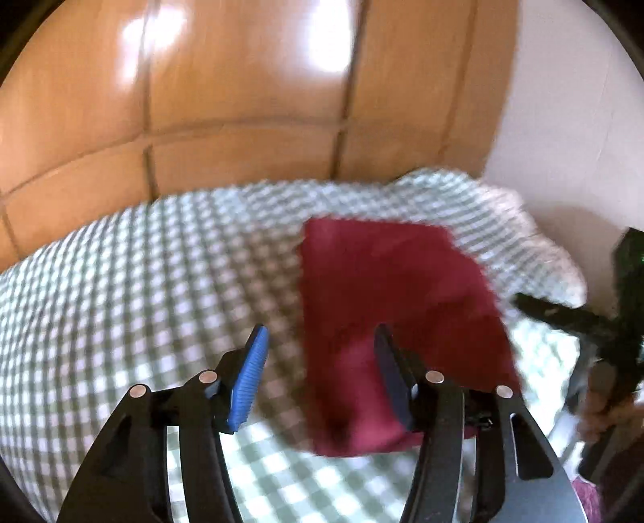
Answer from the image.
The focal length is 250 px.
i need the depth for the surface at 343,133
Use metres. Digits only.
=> 0.488
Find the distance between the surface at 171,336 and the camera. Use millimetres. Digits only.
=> 204
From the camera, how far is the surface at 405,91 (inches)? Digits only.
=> 18.2
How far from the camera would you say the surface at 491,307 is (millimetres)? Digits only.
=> 212
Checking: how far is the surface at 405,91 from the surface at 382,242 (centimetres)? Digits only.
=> 48.2
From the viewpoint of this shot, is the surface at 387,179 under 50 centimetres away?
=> no
